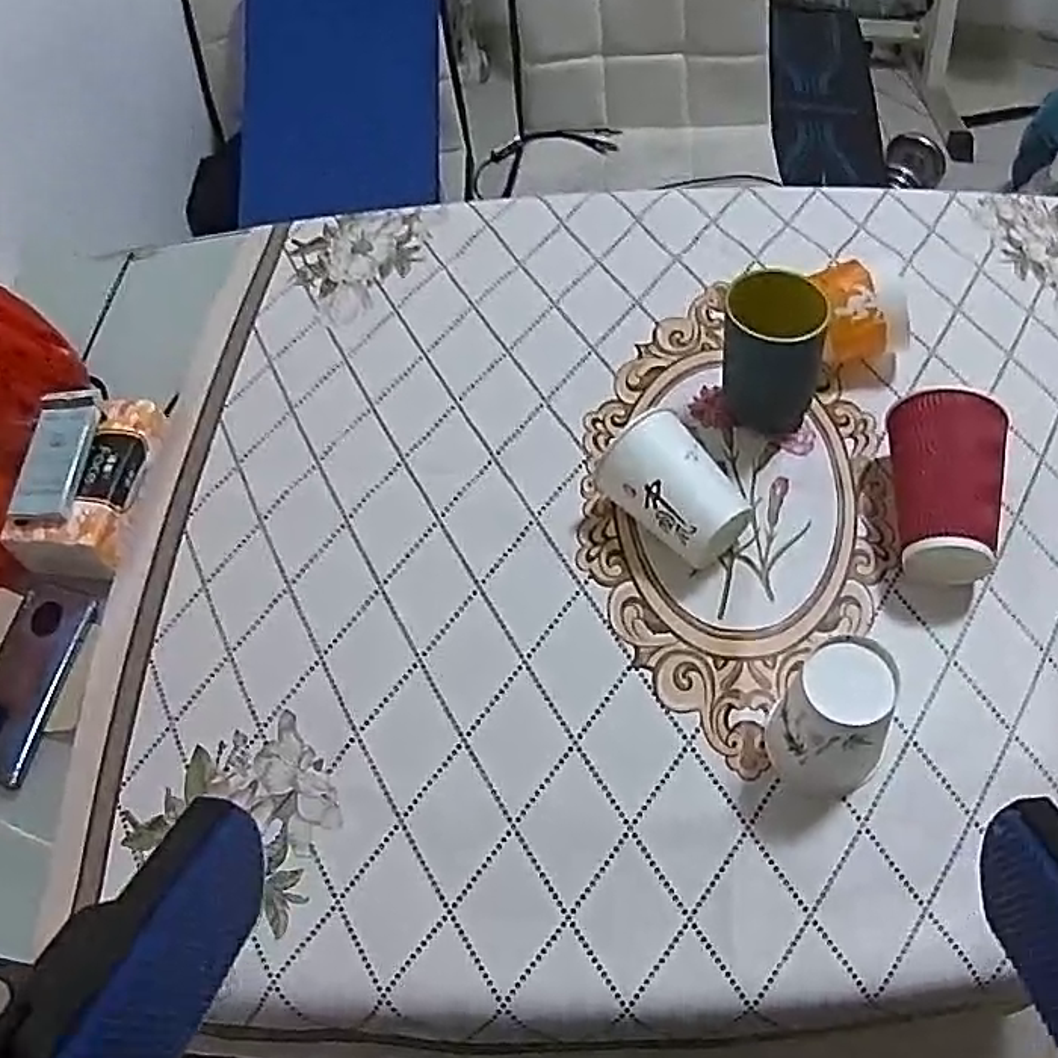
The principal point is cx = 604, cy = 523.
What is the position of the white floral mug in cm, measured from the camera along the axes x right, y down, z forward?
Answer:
11.1, 8.8, 45.6
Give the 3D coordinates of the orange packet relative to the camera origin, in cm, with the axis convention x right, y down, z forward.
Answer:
17.7, -16.3, 64.2
